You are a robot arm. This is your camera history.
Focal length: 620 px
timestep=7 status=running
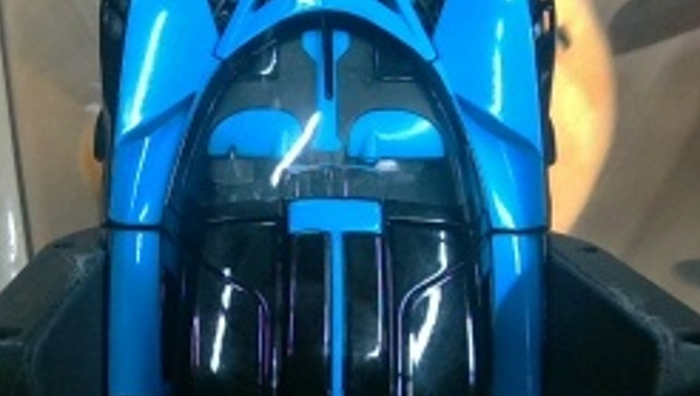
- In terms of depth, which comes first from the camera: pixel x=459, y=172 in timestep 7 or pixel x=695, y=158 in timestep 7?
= pixel x=459, y=172 in timestep 7
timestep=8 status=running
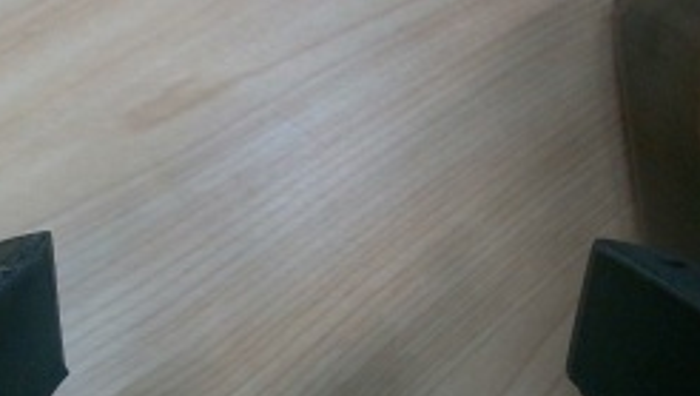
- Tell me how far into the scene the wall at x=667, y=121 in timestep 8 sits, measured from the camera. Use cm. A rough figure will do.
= 18
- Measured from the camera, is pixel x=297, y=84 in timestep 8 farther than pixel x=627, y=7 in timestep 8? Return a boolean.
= false
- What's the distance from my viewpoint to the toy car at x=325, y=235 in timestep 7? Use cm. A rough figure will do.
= 8
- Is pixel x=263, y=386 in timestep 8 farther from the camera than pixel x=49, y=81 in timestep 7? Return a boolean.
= false
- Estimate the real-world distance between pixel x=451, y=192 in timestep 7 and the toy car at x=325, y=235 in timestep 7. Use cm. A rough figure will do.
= 2
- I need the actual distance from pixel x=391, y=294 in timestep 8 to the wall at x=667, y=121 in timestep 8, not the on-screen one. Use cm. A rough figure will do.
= 10
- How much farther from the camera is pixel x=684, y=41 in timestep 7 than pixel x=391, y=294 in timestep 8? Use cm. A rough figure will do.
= 14
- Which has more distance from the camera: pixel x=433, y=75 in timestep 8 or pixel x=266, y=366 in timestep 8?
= pixel x=433, y=75 in timestep 8
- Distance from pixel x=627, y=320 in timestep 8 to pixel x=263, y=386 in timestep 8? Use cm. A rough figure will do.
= 7
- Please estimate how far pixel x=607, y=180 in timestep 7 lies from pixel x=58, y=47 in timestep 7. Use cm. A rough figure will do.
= 22
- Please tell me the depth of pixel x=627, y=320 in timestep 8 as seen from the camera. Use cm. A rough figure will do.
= 9
